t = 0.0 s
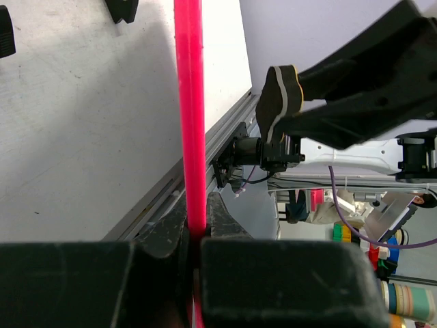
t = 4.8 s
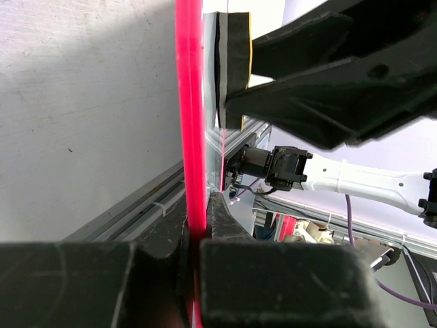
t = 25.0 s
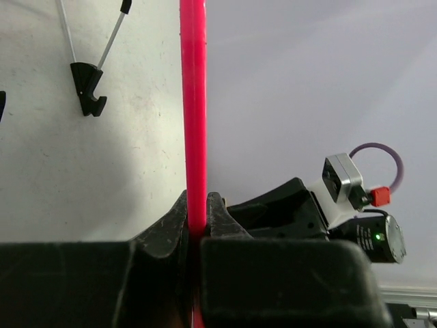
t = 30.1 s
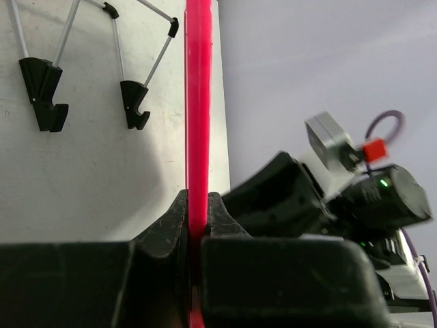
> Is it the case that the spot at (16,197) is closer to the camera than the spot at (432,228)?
yep
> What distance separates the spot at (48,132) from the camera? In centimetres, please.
Roughly 28.4 cm from the viewpoint.
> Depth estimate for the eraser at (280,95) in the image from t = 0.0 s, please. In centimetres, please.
Estimated at 19.7 cm.
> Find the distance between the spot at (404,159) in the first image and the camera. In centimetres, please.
That's 49.7 cm.
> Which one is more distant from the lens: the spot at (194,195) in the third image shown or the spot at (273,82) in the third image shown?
The spot at (273,82) in the third image shown lies farther out.
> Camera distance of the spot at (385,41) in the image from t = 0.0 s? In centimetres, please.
Approximately 20.7 cm.
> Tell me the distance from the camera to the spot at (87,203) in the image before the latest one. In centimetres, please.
36.7 cm from the camera.
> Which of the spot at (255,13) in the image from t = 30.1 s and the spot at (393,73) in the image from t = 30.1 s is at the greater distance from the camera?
That would be the spot at (255,13) in the image from t = 30.1 s.
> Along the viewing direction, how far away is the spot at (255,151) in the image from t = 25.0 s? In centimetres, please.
I'd estimate 84.4 cm.
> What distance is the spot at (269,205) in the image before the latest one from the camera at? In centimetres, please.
Somewhere near 31.7 cm.
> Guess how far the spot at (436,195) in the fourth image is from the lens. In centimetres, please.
Depth: 69.5 cm.
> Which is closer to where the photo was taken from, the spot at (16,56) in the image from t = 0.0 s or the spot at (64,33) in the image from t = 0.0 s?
The spot at (16,56) in the image from t = 0.0 s is closest.
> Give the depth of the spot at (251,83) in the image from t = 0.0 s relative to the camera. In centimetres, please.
74.1 cm from the camera.
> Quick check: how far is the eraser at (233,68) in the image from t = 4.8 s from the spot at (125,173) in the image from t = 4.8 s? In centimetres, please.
15.7 cm
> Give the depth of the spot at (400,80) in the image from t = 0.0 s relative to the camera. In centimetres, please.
Estimated at 19.5 cm.
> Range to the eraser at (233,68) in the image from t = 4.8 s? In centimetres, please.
Approximately 13.4 cm.
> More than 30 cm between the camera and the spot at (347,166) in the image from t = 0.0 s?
yep
